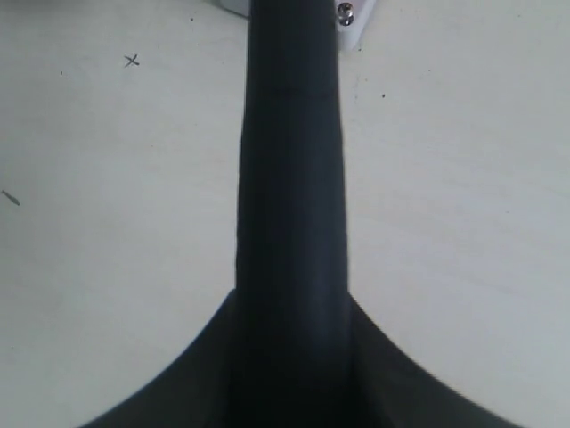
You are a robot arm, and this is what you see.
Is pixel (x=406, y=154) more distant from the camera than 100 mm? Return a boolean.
true

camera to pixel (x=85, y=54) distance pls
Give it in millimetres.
266 mm

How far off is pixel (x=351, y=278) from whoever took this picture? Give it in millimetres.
235 mm

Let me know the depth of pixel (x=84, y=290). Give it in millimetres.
246 mm

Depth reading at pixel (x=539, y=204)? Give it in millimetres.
234 mm

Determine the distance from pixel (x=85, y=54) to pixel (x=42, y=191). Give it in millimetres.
85 mm

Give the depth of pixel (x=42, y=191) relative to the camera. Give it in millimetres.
256 mm

